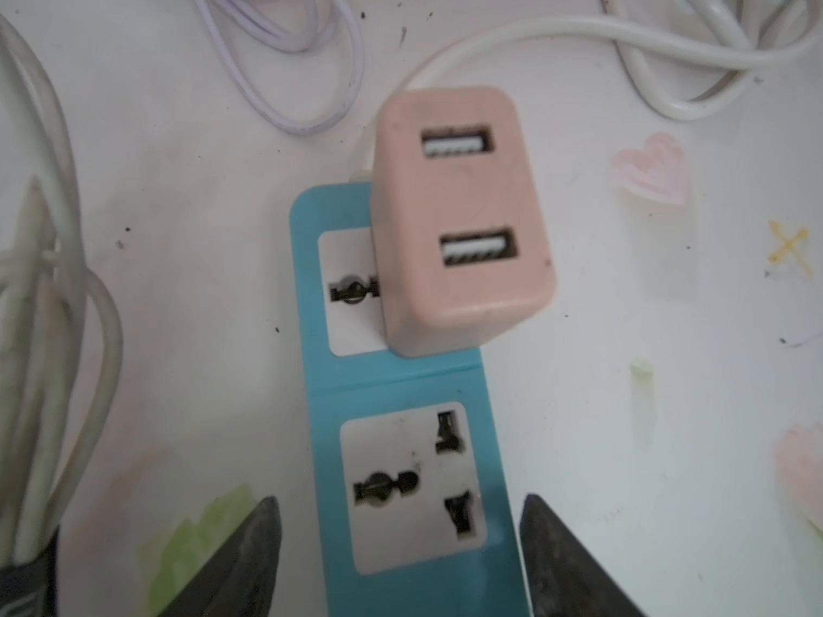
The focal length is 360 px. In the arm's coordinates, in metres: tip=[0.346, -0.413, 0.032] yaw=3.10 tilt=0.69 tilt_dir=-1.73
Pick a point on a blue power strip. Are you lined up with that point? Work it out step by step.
Blue power strip: at (402, 382)
Where the gripper would land if lowered straight down: (405, 519)
Gap right in the picture ≈ -0.001 m
Gap up in the picture ≈ 0.033 m
Picture right, in the arm's axes = (cos(yaw), sin(yaw)) = (cos(3.10), sin(3.10)) = (-0.999, 0.042)
Picture up, in the arm's axes = (-sin(yaw), cos(yaw)) = (-0.042, -0.999)
Move = gap right · picture right + gap up · picture up = -0.001 · (-0.999, 0.042) + 0.033 · (-0.042, -0.999) = (0.000, -0.033) m
Goal = tip + move = (0.346, -0.413) + (0.000, -0.033) = (0.346, -0.446) m
Length of the move = √(0.000² + (-0.033)²) = 0.033 m
Lined up (within 0.02 m)? 0.033 ≥ 0.02, so no
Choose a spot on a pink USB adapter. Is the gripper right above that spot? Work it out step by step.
Pink USB adapter: at (464, 224)
Where the gripper would land if lowered straight down: (405, 519)
Gap right in the picture ≈ 0.006 m
Gap up in the picture ≈ 0.056 m
Picture right, in the arm's axes = (cos(yaw), sin(yaw)) = (cos(3.10), sin(3.10)) = (-0.999, 0.042)
Picture up, in the arm's axes = (-sin(yaw), cos(yaw)) = (-0.042, -0.999)
Move = gap right · picture right + gap up · picture up = 0.006 · (-0.999, 0.042) + 0.056 · (-0.042, -0.999) = (-0.008, -0.056) m
Goal = tip + move = (0.346, -0.413) + (-0.008, -0.056) = (0.338, -0.469) m
Length of the move = √((-0.008)² + (-0.056)²) = 0.057 m
Lined up (within 0.02 m)? 0.057 ≥ 0.02, so no
